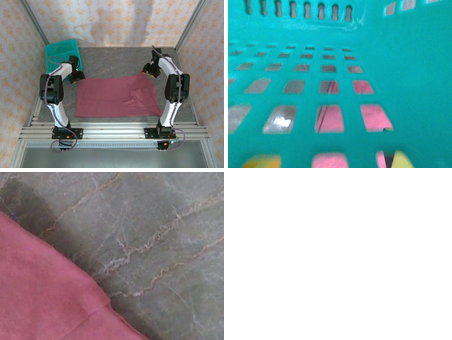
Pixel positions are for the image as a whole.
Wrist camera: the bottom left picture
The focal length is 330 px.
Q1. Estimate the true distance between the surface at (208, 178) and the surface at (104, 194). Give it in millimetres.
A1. Around 42 millimetres.

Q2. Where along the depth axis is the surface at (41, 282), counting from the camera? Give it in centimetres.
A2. The depth is 14.1 centimetres.

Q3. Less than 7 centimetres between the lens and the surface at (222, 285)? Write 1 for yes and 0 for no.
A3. 0

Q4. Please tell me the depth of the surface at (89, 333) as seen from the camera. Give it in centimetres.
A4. About 14.7 centimetres from the camera.

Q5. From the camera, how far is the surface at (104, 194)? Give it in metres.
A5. Roughly 0.143 metres.

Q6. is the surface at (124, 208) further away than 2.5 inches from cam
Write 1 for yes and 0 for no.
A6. 1

